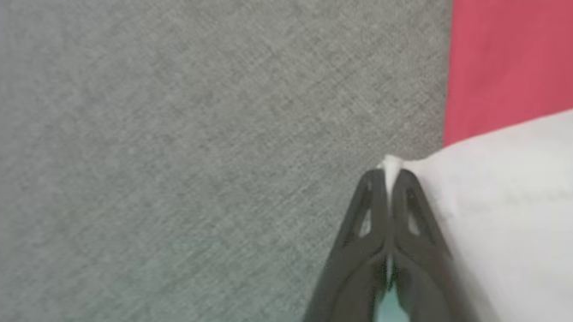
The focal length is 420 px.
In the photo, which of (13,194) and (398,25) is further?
(13,194)

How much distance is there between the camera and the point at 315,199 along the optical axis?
0.347 ft

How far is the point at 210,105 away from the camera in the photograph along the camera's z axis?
12.5 centimetres

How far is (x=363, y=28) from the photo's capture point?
11.6cm

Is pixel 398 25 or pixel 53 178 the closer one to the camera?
pixel 398 25

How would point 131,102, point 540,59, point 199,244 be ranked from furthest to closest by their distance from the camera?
point 131,102
point 199,244
point 540,59

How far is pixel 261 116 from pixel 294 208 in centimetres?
2.8

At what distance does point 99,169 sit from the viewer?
13.0cm

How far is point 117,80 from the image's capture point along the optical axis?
139mm

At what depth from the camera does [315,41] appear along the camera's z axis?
0.120 metres

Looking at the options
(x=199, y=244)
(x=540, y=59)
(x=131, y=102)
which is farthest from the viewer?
(x=131, y=102)

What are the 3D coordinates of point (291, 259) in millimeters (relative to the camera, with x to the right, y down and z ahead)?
(2, 24, 103)

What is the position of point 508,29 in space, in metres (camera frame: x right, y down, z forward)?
(0.054, -0.033, 0.093)

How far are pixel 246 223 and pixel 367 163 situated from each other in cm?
3.4

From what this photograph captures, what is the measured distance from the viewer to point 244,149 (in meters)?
0.117

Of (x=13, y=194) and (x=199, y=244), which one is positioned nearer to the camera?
(x=199, y=244)

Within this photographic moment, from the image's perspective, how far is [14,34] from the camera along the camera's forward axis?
0.542 feet

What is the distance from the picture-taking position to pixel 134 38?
0.471ft

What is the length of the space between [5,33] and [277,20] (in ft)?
0.337

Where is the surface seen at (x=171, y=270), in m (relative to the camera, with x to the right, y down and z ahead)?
(-0.027, 0.027, 0.113)

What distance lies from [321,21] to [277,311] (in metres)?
0.079

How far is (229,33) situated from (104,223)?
2.47 inches

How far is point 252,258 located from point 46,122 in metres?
0.081
